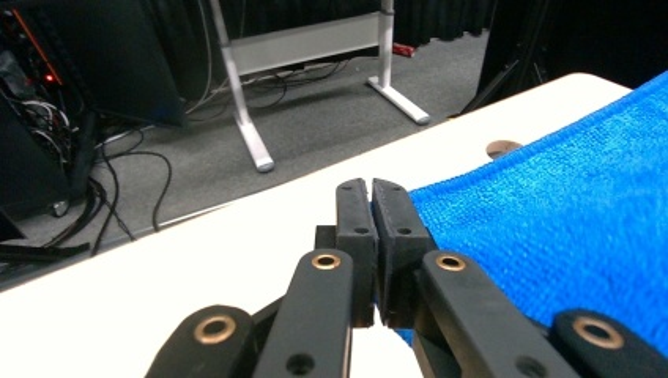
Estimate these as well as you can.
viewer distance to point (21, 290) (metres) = 0.29
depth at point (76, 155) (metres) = 1.31
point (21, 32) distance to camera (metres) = 1.30
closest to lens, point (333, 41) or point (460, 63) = point (333, 41)
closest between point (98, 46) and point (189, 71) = point (98, 46)
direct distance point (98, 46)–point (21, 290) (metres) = 1.34
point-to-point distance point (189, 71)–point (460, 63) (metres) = 1.51
